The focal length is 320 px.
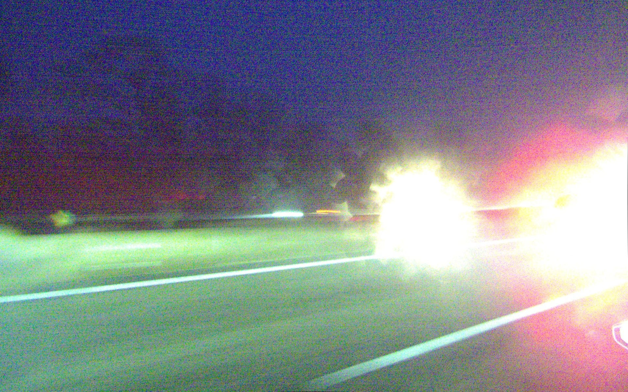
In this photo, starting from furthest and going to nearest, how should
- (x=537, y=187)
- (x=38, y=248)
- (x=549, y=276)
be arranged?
(x=537, y=187)
(x=549, y=276)
(x=38, y=248)

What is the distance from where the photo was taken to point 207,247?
6.91m

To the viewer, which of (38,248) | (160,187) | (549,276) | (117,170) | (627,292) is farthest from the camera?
(160,187)

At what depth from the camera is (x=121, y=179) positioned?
3428 centimetres

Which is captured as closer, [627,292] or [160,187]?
[627,292]

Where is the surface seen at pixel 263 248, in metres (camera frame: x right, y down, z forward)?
(-1.23, 1.12, 7.46)

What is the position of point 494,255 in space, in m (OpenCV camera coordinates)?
(4.37, 1.35, 7.89)

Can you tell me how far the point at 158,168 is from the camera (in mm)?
37279

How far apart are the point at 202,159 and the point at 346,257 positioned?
107ft

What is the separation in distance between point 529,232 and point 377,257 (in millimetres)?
4777

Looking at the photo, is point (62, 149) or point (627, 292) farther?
point (62, 149)

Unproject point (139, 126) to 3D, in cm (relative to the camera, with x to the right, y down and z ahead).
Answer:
(-2627, -1027, 4793)

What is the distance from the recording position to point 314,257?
753 centimetres

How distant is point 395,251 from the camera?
27.8ft

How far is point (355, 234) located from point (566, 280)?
4.74 meters

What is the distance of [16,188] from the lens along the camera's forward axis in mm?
30698

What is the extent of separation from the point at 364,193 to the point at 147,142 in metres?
40.8

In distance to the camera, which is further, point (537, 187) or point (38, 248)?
point (537, 187)

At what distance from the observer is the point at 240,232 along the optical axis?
7360 mm

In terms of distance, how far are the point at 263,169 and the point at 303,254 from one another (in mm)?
53350

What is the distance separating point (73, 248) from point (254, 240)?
3.41 meters

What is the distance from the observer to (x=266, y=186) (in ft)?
193

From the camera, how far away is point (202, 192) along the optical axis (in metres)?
37.4
